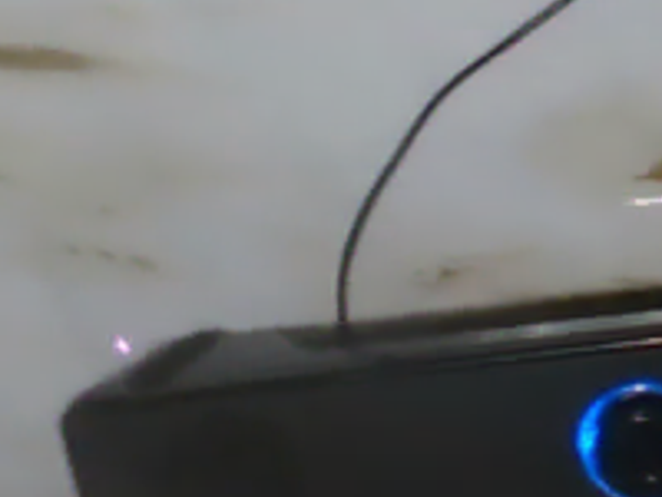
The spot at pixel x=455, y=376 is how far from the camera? 15.6 in
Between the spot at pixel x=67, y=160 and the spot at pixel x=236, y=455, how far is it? 4.2 in
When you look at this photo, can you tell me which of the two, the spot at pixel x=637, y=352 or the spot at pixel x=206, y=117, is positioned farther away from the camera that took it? the spot at pixel x=206, y=117
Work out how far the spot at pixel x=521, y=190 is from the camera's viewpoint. 17.0 in
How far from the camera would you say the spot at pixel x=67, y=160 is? 18.3 in
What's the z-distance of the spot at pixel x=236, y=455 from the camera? 16.5 in
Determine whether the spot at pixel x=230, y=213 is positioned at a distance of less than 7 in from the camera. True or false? false
